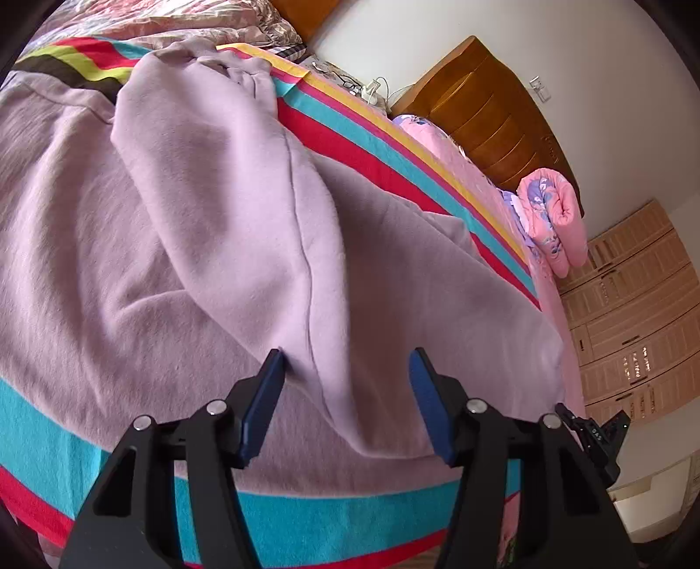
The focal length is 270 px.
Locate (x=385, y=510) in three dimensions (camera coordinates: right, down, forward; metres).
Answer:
(0.026, 0.153, 0.139)

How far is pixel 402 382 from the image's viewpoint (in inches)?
7.13

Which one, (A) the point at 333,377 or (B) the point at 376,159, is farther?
(B) the point at 376,159

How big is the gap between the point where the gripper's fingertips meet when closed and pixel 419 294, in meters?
0.110

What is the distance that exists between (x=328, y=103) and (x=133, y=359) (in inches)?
14.48

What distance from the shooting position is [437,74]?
1030 millimetres

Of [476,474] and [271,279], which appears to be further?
[271,279]

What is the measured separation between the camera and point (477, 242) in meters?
0.411

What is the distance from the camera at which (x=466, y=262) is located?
0.247 meters

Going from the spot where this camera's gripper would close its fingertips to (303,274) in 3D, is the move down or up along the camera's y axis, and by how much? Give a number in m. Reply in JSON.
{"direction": "up", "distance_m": 0.041}

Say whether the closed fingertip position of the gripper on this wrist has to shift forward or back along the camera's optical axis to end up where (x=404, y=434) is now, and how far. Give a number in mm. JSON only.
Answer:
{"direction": "forward", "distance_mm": 32}

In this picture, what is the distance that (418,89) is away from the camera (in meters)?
1.122

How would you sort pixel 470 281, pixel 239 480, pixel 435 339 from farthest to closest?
1. pixel 470 281
2. pixel 435 339
3. pixel 239 480

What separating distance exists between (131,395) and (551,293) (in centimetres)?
190.6

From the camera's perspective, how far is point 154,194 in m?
0.109

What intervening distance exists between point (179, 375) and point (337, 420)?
3.19 inches

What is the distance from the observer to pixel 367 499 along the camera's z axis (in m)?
0.137

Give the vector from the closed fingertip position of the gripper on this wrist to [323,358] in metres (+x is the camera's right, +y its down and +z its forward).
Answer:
(-0.010, -0.004, -0.015)

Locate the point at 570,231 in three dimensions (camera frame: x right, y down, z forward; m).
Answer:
(1.278, -0.326, 1.145)

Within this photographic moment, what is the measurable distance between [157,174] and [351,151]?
225mm

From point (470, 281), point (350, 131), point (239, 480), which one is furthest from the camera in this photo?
point (350, 131)

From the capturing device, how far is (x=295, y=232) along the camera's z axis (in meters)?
0.125

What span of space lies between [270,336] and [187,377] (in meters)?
0.046

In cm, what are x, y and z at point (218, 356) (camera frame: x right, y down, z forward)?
(-6.5, 3.4, 12.2)

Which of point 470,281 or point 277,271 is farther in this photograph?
point 470,281

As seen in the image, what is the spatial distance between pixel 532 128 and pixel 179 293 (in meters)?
1.902

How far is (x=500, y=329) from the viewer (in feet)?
0.935
